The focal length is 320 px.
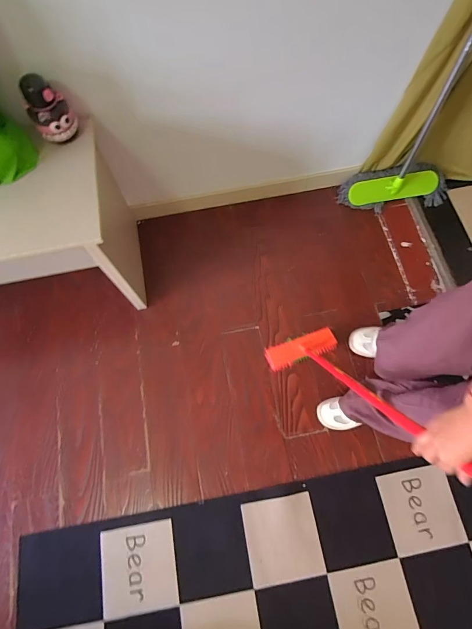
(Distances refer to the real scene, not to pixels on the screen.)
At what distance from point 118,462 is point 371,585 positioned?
85.5 cm

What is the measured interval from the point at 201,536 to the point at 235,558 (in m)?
0.118

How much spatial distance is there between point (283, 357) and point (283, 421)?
0.217 metres

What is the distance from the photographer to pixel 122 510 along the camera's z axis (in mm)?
1031

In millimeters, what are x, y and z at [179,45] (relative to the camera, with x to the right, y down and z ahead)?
(-133, -633, 762)

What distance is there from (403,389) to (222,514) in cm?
67.7

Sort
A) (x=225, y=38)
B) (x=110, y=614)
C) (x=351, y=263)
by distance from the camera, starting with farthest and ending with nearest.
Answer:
(x=351, y=263) > (x=110, y=614) > (x=225, y=38)

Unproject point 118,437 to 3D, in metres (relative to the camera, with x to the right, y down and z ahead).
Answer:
(-0.402, 0.420, 1.108)

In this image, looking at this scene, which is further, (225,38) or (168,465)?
(168,465)

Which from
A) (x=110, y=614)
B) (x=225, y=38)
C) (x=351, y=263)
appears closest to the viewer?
(x=225, y=38)

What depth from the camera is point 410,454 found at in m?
1.064

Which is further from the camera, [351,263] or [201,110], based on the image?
[351,263]

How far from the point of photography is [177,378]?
1157 mm

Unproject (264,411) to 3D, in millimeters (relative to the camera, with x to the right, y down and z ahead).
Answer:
(100, 338, 1132)

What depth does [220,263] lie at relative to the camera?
4.333 ft

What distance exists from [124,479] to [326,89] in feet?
4.554

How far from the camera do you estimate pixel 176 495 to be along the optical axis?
1.046 metres

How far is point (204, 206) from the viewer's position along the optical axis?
141.7cm

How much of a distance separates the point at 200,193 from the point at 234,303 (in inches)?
19.55

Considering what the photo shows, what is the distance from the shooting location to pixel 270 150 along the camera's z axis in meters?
1.217

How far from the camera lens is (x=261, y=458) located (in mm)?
1076

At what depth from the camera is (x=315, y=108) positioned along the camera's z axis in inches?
41.48

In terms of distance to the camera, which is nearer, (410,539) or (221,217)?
(410,539)
